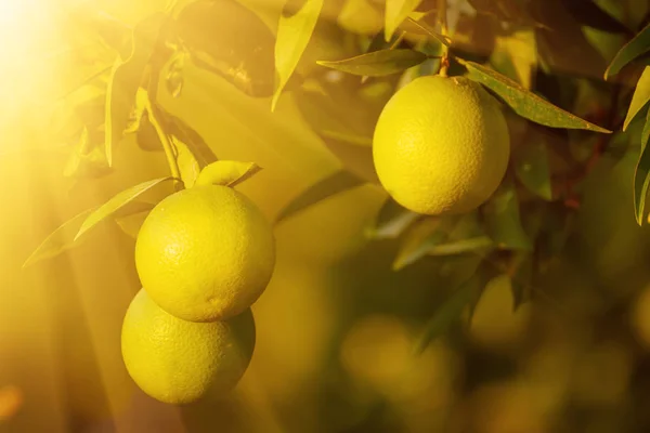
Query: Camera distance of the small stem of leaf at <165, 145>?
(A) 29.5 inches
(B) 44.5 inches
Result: A
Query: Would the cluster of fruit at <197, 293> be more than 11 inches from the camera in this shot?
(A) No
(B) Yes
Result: B
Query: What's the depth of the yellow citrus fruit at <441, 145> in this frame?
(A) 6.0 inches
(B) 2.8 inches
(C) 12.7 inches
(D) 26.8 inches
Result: D
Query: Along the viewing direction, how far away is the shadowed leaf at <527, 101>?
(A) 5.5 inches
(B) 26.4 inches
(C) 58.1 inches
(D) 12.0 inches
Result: B
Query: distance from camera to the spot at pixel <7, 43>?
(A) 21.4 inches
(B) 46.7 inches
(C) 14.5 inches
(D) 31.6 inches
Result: D
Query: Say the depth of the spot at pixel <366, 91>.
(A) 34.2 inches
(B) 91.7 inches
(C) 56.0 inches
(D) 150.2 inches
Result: A
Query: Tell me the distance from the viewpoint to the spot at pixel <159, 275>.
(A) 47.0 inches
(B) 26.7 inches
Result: B
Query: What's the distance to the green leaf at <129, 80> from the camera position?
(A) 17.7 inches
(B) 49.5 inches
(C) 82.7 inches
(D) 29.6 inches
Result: D
